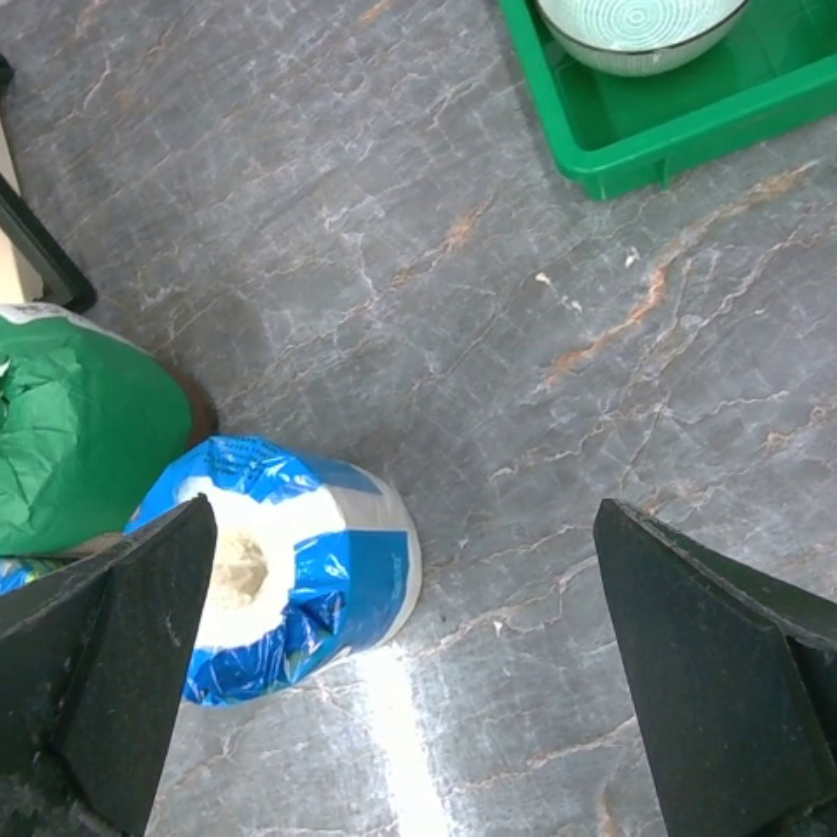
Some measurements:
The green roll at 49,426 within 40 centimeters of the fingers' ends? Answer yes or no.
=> yes
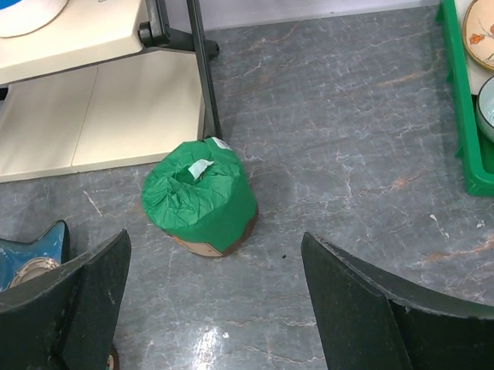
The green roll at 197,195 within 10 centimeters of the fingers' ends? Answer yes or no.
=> no
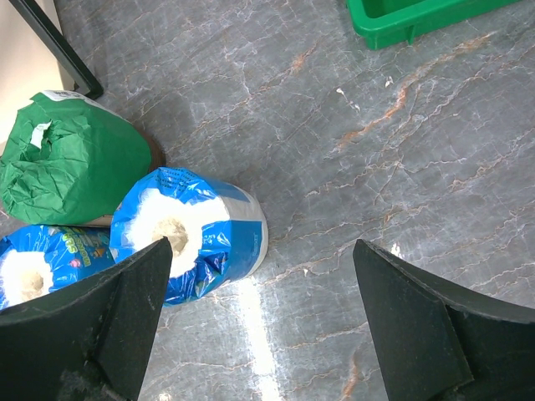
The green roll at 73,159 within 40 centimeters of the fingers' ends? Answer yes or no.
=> yes
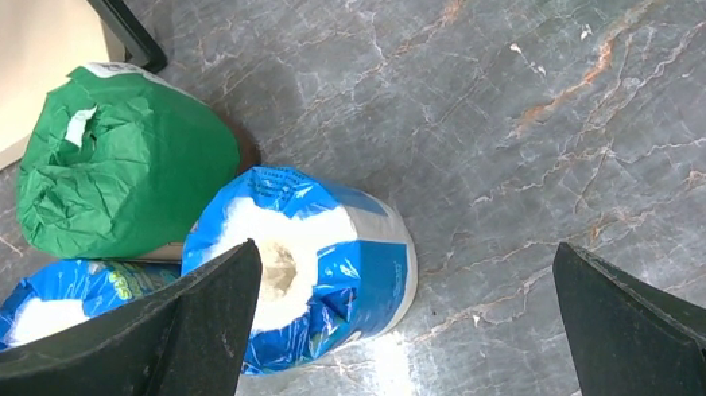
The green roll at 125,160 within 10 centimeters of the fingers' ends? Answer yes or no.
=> no
